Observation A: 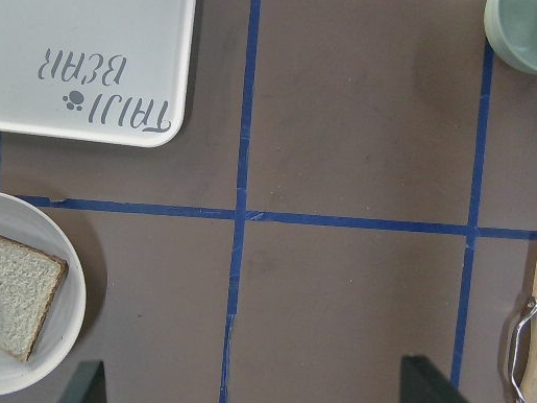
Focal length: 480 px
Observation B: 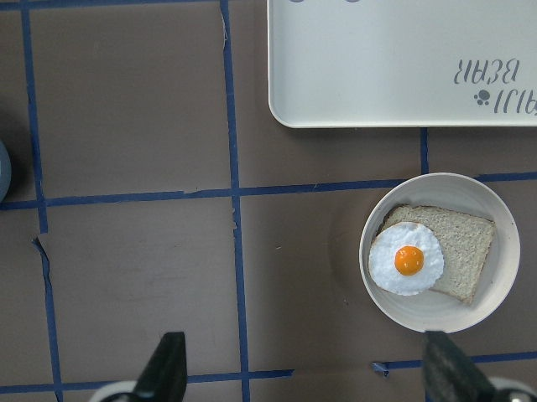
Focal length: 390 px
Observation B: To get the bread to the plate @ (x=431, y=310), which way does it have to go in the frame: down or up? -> down
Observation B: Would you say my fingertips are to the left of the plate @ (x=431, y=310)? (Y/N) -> Y
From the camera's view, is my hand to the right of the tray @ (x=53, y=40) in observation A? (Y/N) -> Y
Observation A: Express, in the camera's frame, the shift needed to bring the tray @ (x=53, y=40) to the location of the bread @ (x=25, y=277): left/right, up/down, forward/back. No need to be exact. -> left: 24 mm, then down: 230 mm, then back: 5 mm
